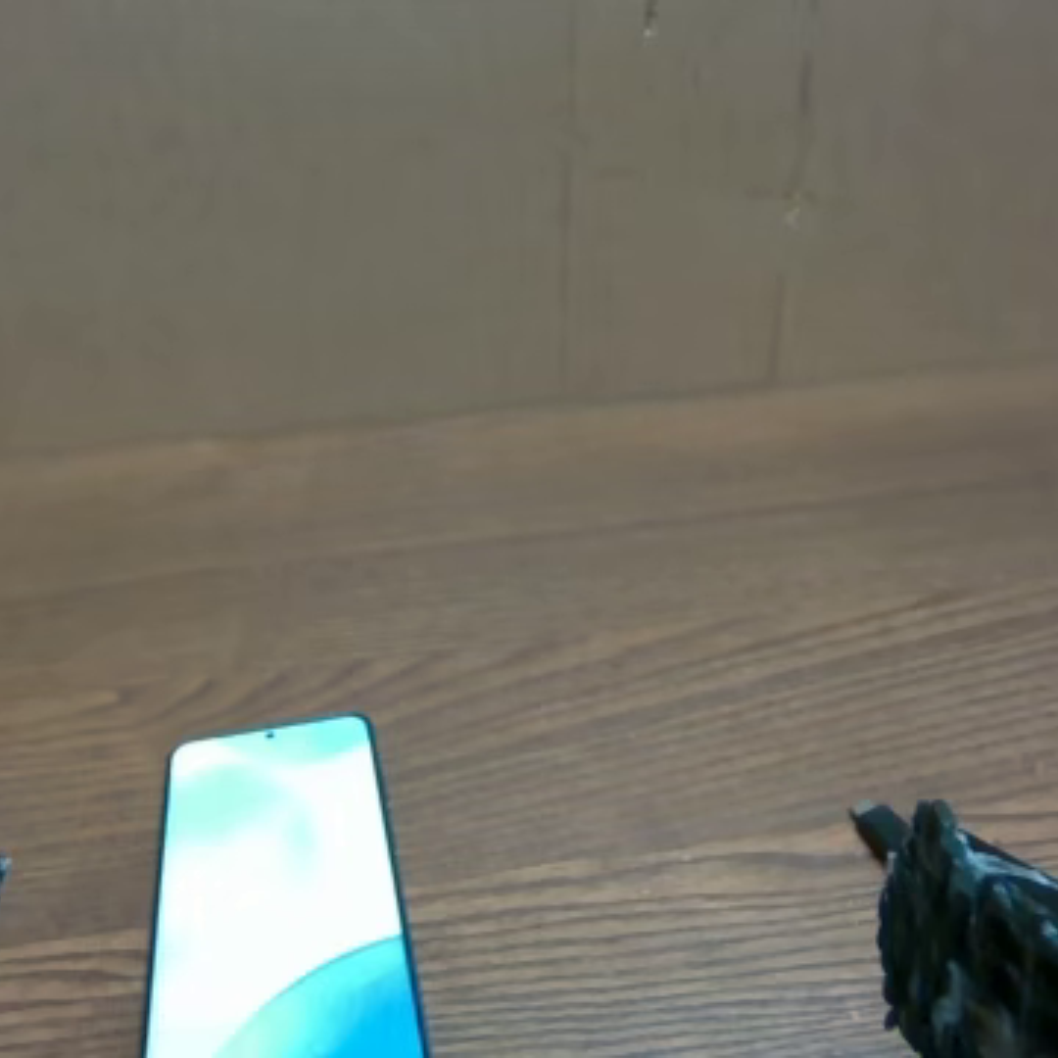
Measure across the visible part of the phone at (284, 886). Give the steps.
Real span ≈ 7.6 cm
Opposite edges: (157, 886), (398, 886)
Span in pixels = 398 - 157 = 241 px
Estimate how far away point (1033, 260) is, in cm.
63.8
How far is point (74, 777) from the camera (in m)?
0.35
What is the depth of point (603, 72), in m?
0.55
